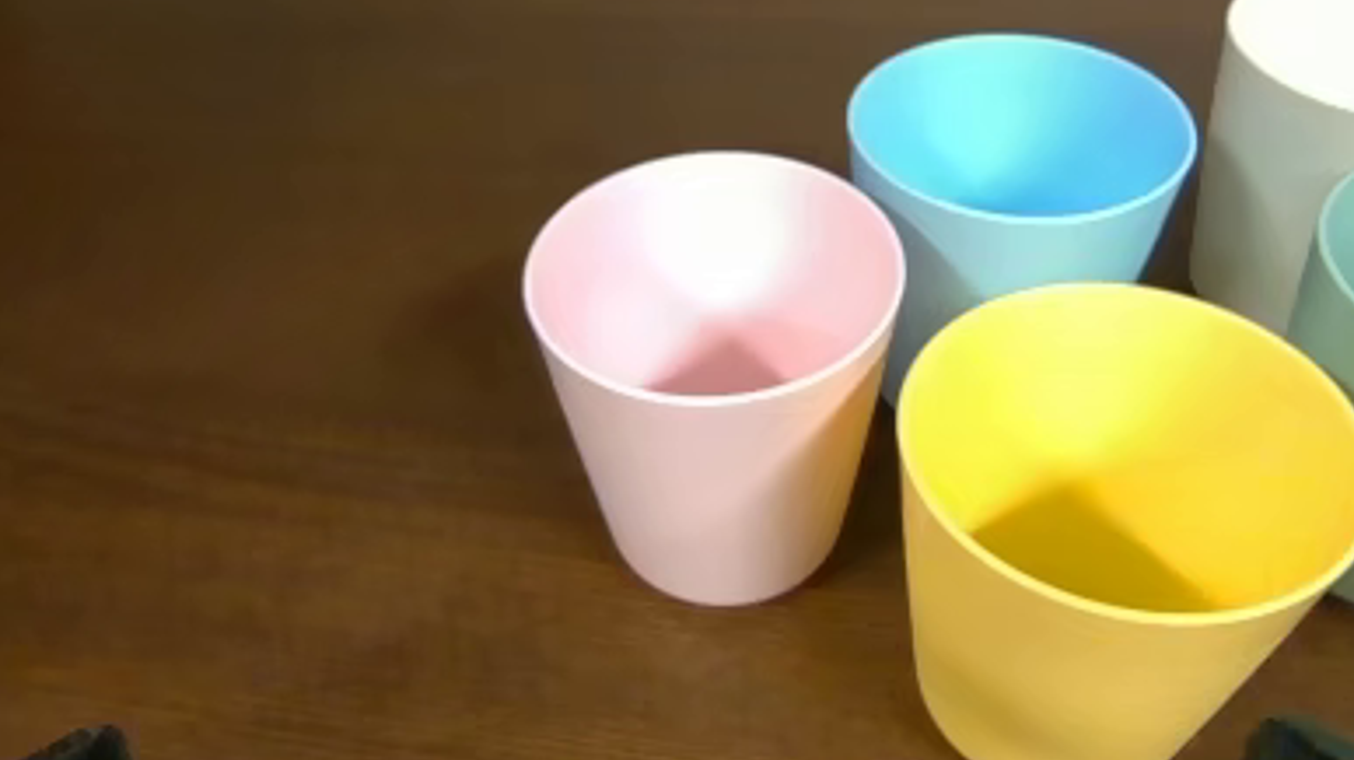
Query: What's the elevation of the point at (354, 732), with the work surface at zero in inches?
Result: It's 0.0 in up.
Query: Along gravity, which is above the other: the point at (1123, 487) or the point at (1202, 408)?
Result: It's the point at (1202, 408).
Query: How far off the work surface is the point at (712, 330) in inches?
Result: Its height is 1.6 in.
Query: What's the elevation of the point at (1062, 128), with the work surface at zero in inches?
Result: Its height is 2.6 in.
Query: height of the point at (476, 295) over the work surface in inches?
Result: Its height is 0.0 in.
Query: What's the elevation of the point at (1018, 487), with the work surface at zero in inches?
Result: It's 1.4 in up.
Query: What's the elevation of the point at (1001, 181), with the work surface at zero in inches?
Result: Its height is 1.9 in.
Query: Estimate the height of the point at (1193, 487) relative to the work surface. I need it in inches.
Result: Its height is 1.8 in.
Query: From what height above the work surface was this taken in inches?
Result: It's 9.0 in up.
